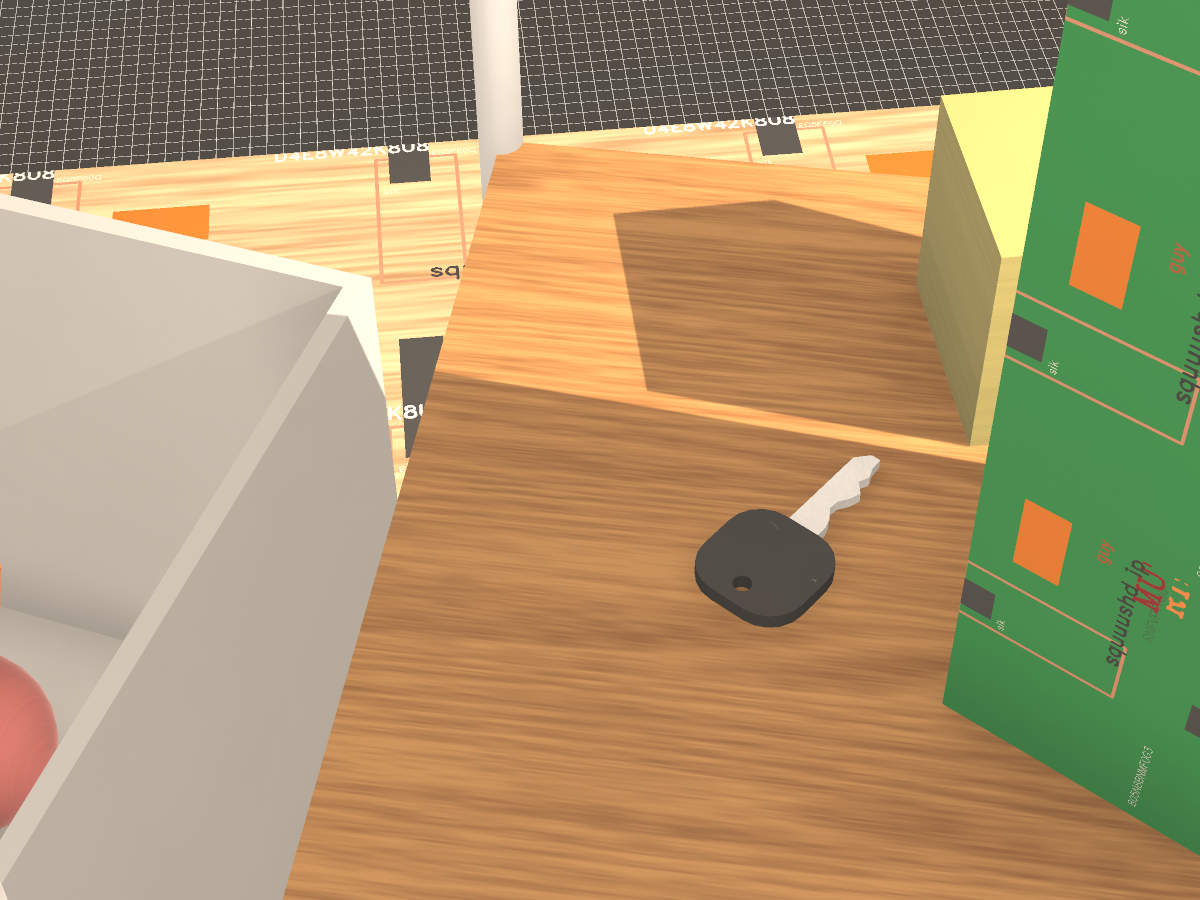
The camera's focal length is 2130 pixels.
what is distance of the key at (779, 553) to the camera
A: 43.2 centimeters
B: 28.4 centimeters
A
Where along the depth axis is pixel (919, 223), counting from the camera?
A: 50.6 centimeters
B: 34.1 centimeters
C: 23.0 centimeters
A
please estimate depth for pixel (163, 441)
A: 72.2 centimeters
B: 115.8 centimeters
A
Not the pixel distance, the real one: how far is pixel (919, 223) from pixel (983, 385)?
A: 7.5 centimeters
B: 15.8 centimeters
A
